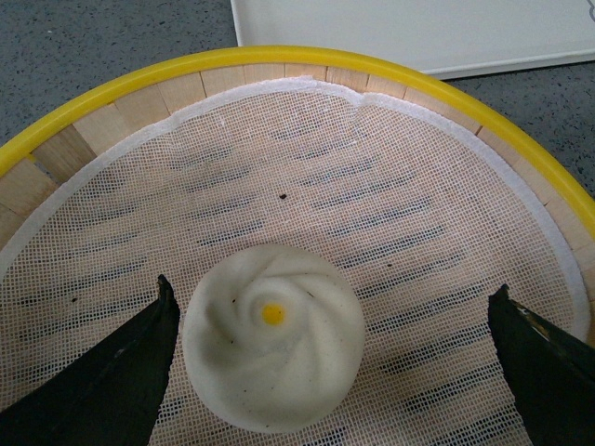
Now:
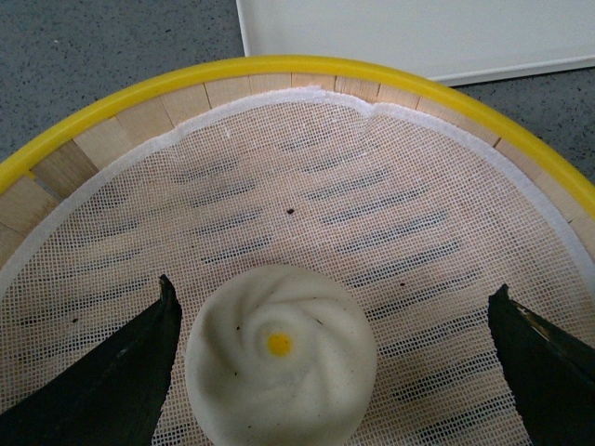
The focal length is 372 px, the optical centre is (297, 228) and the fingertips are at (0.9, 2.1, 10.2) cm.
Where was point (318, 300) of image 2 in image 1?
[310, 275]
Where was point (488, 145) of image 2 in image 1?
[470, 133]
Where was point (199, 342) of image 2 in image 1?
[196, 315]
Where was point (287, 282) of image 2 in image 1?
[281, 258]
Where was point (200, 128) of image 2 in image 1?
[195, 116]
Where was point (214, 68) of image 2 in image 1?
[209, 57]
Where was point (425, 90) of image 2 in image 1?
[411, 81]
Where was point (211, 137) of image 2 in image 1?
[206, 125]
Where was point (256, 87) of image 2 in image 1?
[250, 77]
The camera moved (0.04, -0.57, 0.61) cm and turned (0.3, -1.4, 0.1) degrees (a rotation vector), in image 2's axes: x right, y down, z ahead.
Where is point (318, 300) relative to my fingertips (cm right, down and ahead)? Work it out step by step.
Match in image 1: (310, 275)
Lens distortion: small
Corrected for the turn = (310, 275) rotated by (-0.3, 1.4, -0.1) degrees = (319, 277)
Shift in y = 277 - 300 = -23 px
Pixels from centre = 277 - 228 = 49 px
Depth = (focal length * move down - pixels from centre * move ahead) / shift = (372 * (-0.57) - 49 * 0.61) / (-23) = (-212.04 - 29.89) / (-23) = -241.93 / (-23) = 10.5 cm
Right of the camera = (x - centre x) * depth / focal length = (318 - 297) * 10.5 / 372 = 0.6 cm
Down from the camera = (y - centre y) * depth / focal length = (300 - 228) * 10.5 / 372 = 2.0 cm
From the fingertips = (right, down, depth) - fingertips = (0.6, 2.0, 10.5) - (0.9, 2.1, 10.2) = (-0.3, -0.1, 0.3) cm
Between the fingers? yes
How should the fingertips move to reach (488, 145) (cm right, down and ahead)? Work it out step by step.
Match in image 1: (470, 133)
Lens distortion: small
Corrected for the turn = (470, 133) rotated by (-0.3, 1.4, -0.1) degrees = (481, 134)
Shift in y = 134 - 145 = -11 px
Pixels from centre = 134 - 228 = -94 px
Depth = (focal length * move down - pixels from centre * move ahead) / shift = (372 * (-0.57) - (-94) * 0.61) / (-11) = (-212.04 - (-57.34)) / (-11) = -154.7 / (-11) = 14.1 cm
Right of the camera = (x - centre x) * depth / focal length = (488 - 297) * 14.1 / 372 = 7.2 cm
Down from the camera = (y - centre y) * depth / focal length = (145 - 228) * 14.1 / 372 = -3.1 cm
From the fingertips = (right, down, depth) - fingertips = (7.2, -3.1, 14.1) - (0.9, 2.1, 10.2) = (6.3, -5.2, 3.9) cm
Between the fingers? no
